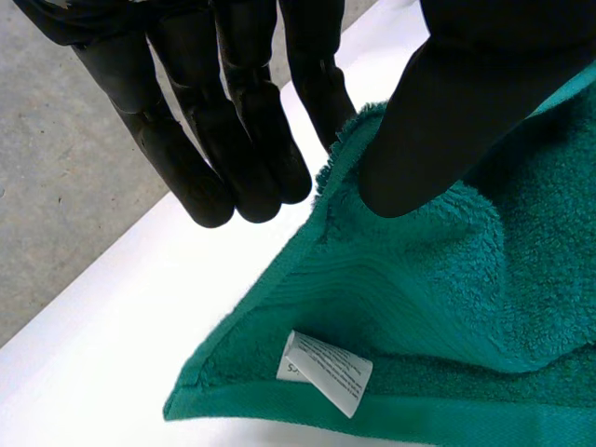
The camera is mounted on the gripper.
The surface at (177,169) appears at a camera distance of 119 millimeters.
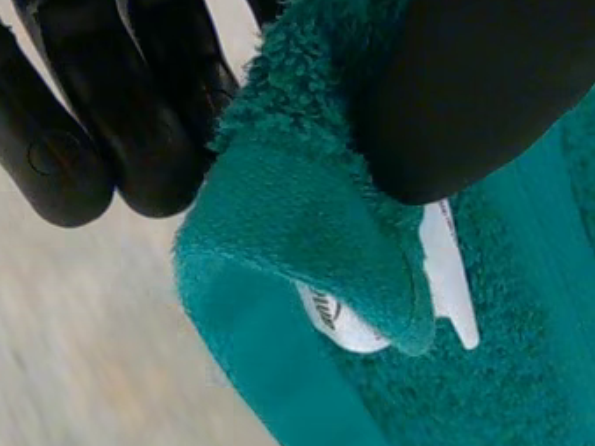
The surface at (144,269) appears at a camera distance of 521 millimeters.
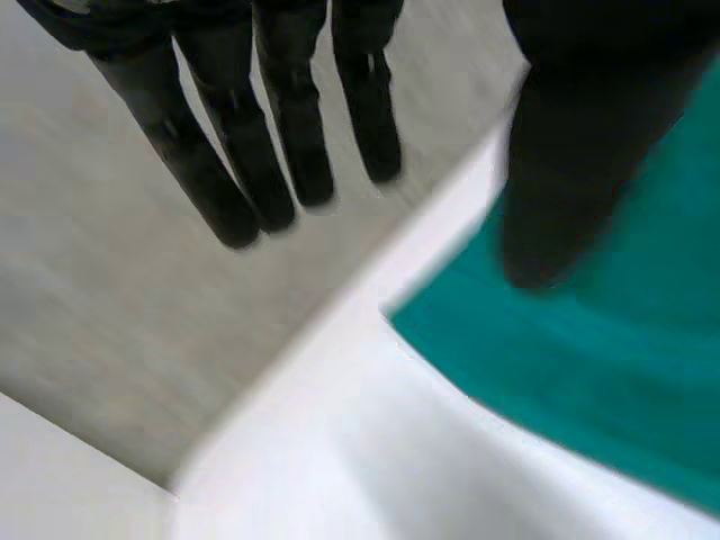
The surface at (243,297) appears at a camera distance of 635 millimeters.
